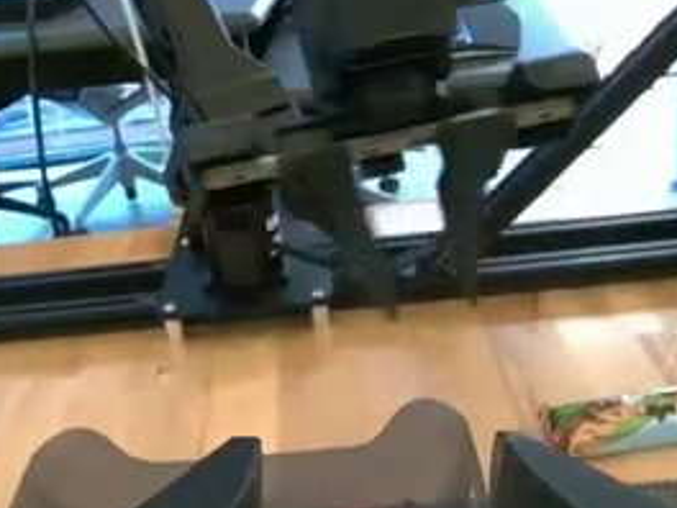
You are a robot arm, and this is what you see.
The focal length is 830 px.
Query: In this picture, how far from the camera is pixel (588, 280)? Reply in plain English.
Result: Looks like 24.4 inches.
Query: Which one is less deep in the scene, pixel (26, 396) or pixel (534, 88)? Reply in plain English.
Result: Pixel (534, 88) is closest.
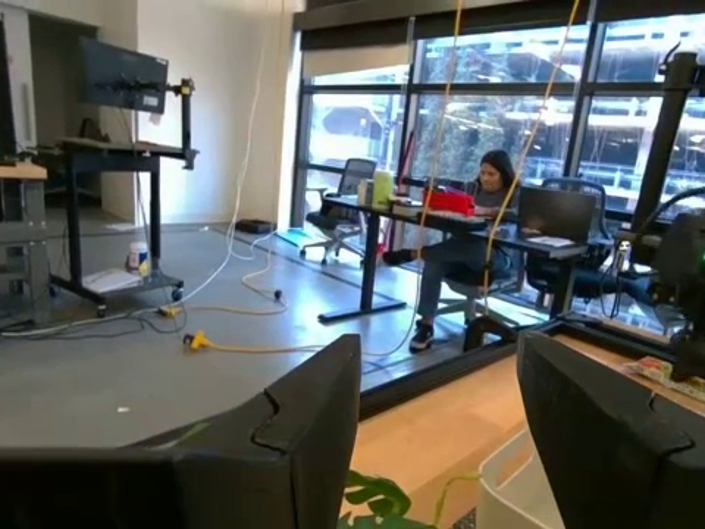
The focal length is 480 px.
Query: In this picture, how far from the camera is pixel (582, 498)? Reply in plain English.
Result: Looks like 2.9 inches.
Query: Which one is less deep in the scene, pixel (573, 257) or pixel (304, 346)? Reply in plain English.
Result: Pixel (573, 257) is closest.
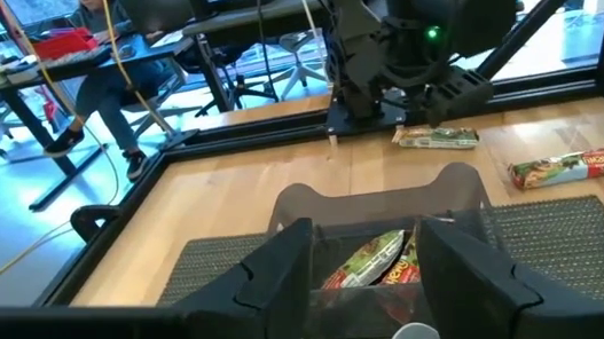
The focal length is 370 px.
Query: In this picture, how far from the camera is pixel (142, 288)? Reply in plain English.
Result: Looks like 17.8 inches.
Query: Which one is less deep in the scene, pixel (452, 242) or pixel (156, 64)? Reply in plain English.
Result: Pixel (452, 242) is closest.
